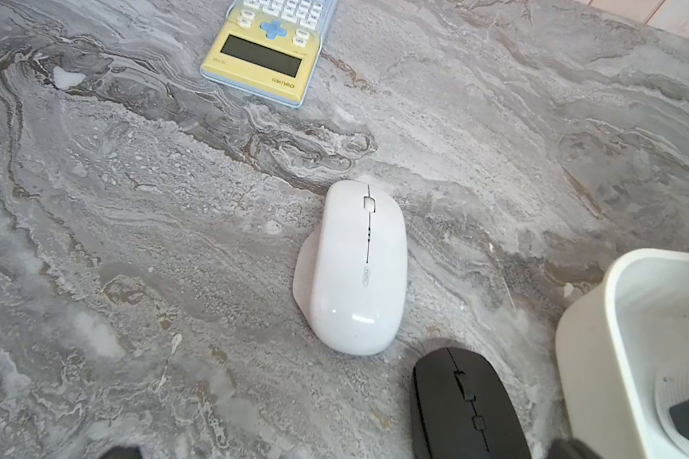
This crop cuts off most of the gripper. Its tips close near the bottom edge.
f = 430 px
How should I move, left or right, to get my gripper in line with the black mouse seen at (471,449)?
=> right
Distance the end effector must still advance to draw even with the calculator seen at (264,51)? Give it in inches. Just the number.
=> 11.4
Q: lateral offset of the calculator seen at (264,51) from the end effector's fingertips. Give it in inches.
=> left by 2.5
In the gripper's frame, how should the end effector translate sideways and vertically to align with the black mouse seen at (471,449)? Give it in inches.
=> right by 2.5, then down by 4.2
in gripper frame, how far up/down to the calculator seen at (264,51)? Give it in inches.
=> up by 1.7
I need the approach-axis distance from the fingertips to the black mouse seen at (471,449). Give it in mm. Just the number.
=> 79
